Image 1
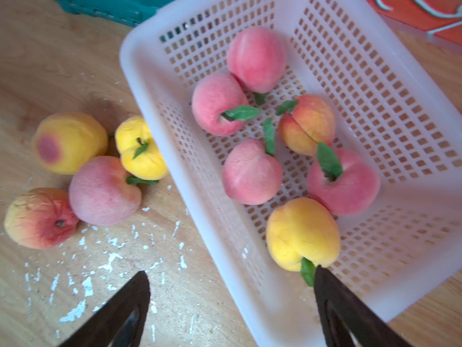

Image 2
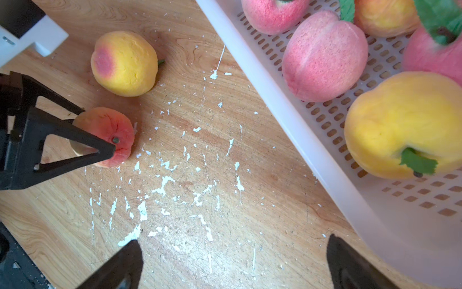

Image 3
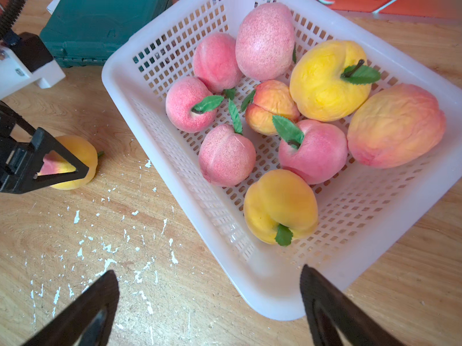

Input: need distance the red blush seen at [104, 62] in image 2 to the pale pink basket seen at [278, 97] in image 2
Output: 22.1 centimetres
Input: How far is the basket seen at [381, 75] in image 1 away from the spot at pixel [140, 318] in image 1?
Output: 30.0 centimetres
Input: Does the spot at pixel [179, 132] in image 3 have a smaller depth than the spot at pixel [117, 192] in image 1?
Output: nope
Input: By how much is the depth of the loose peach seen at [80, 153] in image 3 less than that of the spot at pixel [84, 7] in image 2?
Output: 12.4 centimetres
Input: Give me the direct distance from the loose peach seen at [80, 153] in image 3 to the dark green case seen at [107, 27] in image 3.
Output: 24.7 centimetres
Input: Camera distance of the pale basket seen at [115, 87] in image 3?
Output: 23.3 centimetres
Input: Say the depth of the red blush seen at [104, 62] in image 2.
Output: 23.1 centimetres
